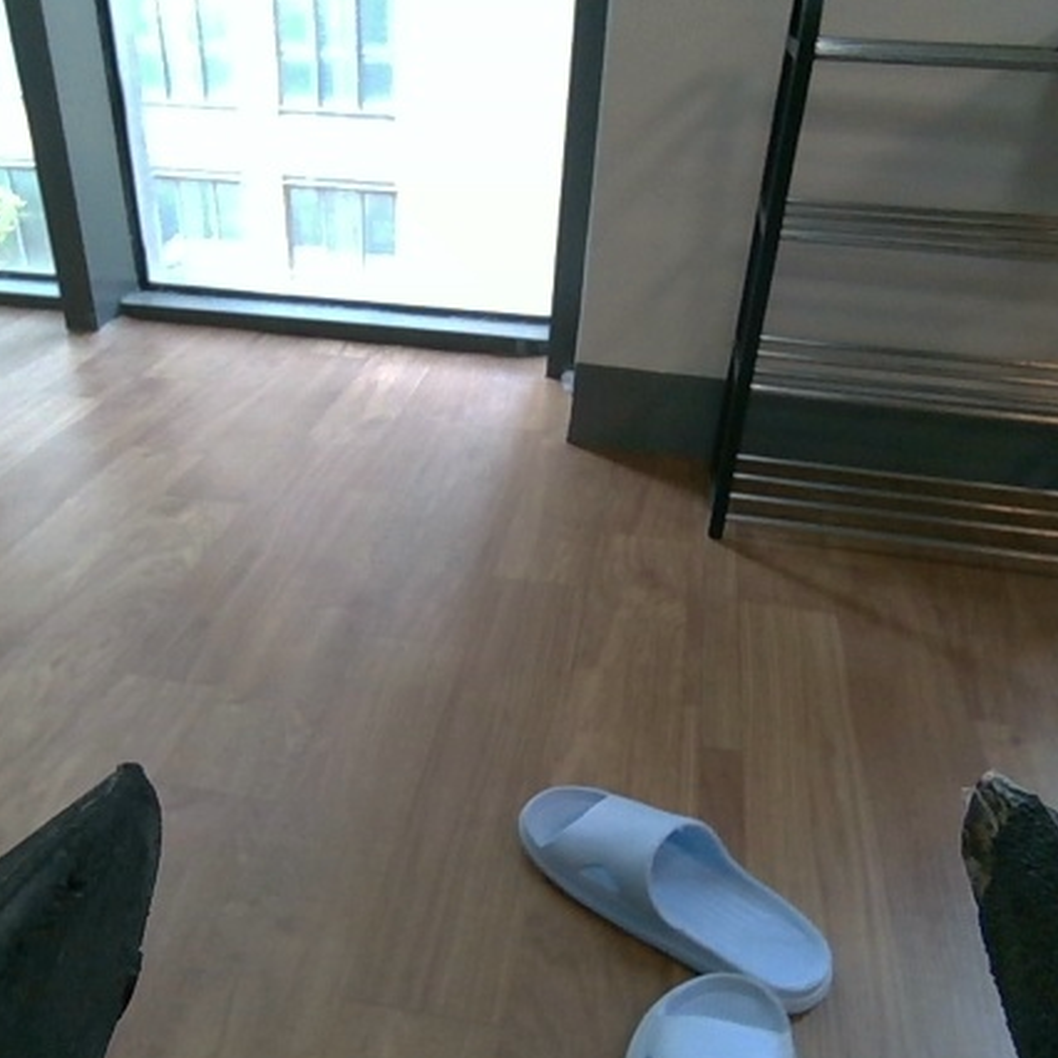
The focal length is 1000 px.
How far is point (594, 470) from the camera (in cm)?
131.4
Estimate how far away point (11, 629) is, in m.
0.991
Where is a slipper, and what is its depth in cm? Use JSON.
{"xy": [644, 865], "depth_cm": 67.6}
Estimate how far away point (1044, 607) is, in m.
1.026
